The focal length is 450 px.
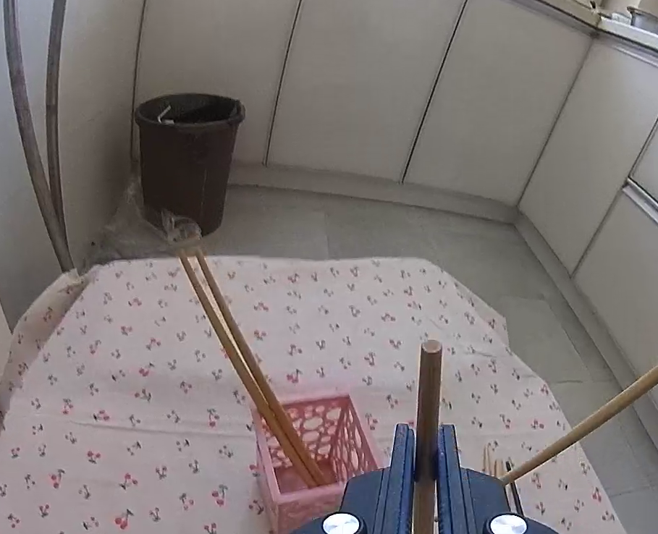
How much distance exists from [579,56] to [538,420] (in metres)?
1.12

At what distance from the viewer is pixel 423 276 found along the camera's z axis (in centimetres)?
61.5

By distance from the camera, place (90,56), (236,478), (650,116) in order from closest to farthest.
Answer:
(236,478) → (90,56) → (650,116)

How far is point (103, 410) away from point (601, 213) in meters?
1.12

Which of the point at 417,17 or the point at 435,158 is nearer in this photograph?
the point at 417,17

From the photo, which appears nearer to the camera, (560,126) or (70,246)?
(70,246)

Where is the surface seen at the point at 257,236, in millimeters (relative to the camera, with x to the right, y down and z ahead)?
(-181, -77, 1116)

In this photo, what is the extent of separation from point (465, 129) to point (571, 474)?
1.05 m

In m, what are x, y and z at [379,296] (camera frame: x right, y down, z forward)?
(0.064, 0.037, 0.562)

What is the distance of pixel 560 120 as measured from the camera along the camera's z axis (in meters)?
1.17

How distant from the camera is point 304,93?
1.13 m

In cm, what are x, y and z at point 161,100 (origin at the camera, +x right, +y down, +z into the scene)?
(-42.4, -41.0, 99.3)

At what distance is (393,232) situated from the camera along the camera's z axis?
1250 millimetres

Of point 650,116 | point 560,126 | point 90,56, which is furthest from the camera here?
point 560,126

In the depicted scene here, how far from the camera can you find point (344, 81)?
111.5cm

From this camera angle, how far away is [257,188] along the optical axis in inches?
51.03

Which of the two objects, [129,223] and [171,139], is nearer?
[171,139]

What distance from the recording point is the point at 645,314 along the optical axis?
79.8 cm

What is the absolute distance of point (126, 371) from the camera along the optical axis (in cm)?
41.0

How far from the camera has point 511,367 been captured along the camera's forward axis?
0.50 m

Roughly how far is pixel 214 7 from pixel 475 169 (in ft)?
2.94

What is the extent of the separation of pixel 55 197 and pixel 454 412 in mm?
638

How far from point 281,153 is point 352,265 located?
727 millimetres
